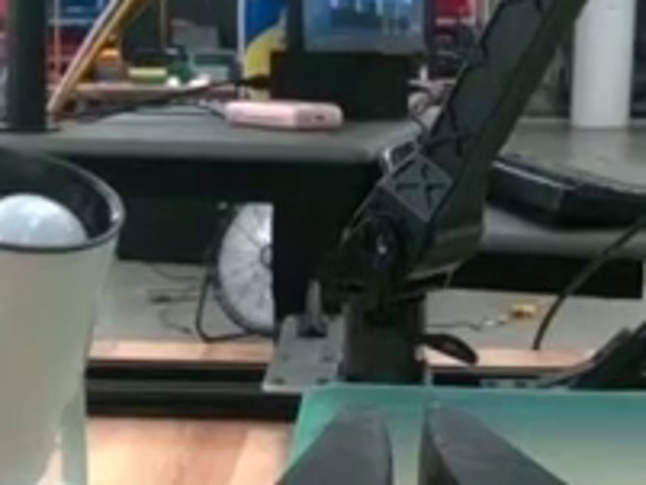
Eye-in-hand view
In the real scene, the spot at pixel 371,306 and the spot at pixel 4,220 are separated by 25cm, point to point.
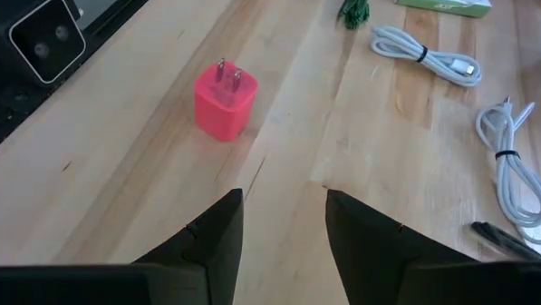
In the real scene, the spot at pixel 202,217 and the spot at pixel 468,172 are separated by 24cm, point to point.
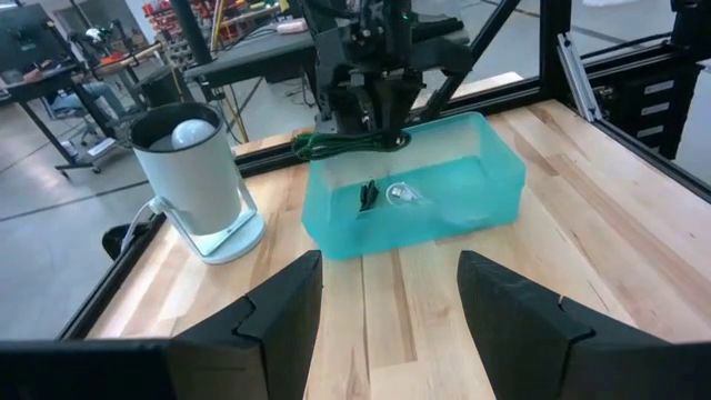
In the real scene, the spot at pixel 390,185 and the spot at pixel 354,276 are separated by 19cm, point to point.
